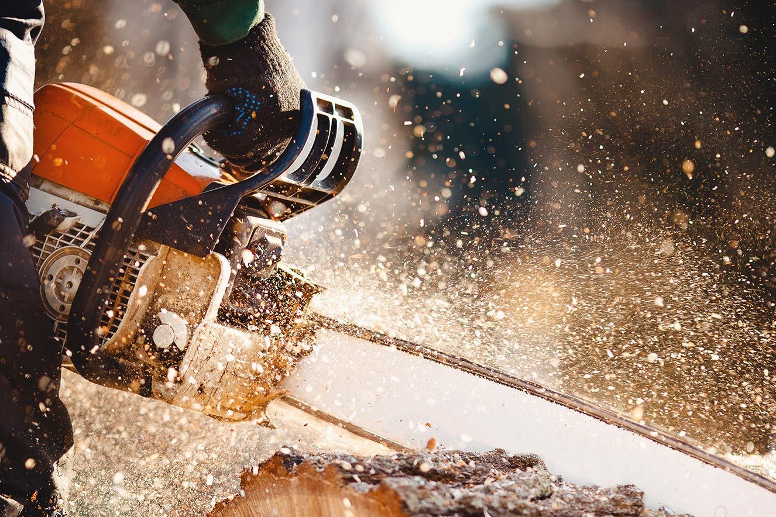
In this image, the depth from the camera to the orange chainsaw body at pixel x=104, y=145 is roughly 544 mm.
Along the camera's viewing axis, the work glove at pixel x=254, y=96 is 507 mm out.
